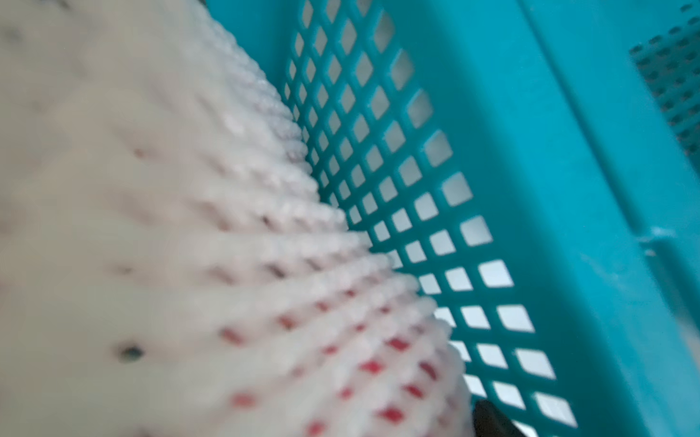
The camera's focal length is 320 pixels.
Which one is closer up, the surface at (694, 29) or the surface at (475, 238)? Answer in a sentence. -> Between the surface at (694, 29) and the surface at (475, 238), the one closer to the camera is the surface at (475, 238).
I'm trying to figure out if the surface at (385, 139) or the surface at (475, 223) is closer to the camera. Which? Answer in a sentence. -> Depth-wise, of the surface at (385, 139) and the surface at (475, 223), the nearer is the surface at (475, 223).
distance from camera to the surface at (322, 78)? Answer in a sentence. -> The z-distance from the camera to the surface at (322, 78) is 120 millimeters.
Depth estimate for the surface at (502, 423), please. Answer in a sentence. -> From the lens, the surface at (502, 423) is about 79 millimeters away.
